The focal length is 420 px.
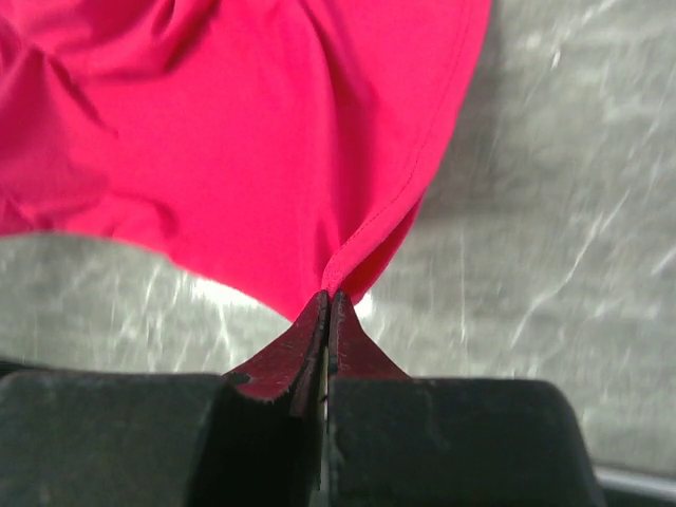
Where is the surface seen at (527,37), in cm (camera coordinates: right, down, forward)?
(12.3, -14.6, 27.9)

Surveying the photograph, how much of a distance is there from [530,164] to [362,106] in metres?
0.127

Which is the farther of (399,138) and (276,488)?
(399,138)

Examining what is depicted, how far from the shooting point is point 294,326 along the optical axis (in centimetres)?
11.0

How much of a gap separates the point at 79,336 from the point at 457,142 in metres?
0.405

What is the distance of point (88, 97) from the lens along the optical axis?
0.371 metres

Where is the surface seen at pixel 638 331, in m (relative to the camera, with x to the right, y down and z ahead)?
(0.198, 0.054, 0.279)

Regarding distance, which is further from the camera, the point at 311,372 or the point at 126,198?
the point at 126,198

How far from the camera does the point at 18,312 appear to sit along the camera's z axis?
1.431ft

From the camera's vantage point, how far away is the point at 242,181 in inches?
13.57

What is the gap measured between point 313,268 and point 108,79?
0.247 metres

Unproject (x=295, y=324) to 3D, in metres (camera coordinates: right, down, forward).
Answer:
(-0.014, 0.019, 0.111)

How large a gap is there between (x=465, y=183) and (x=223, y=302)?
0.226m

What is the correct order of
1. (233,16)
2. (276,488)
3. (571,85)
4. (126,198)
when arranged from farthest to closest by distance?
(126,198) → (233,16) → (571,85) → (276,488)

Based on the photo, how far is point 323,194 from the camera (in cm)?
30.9

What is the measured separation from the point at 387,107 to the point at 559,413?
0.975ft

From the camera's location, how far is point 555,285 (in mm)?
290

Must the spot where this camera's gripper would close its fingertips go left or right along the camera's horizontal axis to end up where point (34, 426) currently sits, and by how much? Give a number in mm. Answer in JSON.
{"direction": "left", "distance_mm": 18}

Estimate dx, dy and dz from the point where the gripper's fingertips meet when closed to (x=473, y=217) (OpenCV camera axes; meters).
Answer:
(0.098, -0.044, 0.151)

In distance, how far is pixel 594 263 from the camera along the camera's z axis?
0.282m

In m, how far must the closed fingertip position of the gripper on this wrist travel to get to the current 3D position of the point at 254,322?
0.227

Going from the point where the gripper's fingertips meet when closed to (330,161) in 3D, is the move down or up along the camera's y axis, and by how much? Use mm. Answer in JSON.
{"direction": "up", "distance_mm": 85}

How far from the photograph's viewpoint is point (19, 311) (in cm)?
43.6

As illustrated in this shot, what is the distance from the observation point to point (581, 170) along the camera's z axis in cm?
27.8

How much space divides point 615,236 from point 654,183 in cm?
4.0

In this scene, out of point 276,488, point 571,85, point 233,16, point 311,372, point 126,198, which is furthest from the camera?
point 126,198
